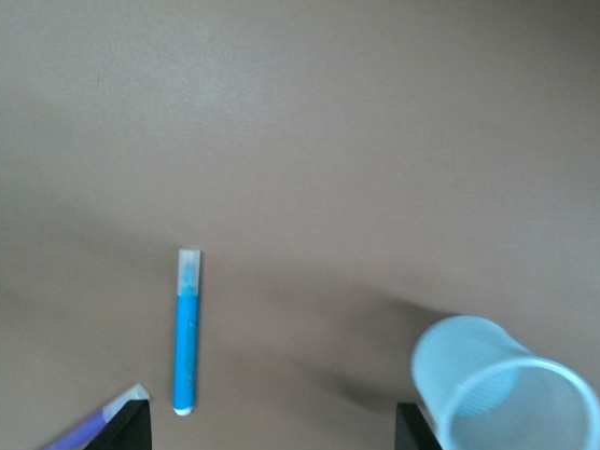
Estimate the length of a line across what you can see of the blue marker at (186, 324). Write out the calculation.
Actual span ~ 13.2 cm
Endpoints: (182, 415), (190, 250)
Apparent span = sqrt((190 - 182)**2 + (415 - 250)**2) = 165 px
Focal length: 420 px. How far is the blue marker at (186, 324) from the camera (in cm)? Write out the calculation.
Depth = focal length * actual span / apparent span = 420 * 13.2 / 165 = 33.6 cm
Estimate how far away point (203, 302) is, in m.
0.324
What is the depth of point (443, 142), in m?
0.298
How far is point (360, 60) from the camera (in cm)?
29.2
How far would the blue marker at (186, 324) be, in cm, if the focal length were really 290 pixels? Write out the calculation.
Depth = focal length * actual span / apparent span = 290 * 13.2 / 165 = 23.2 cm
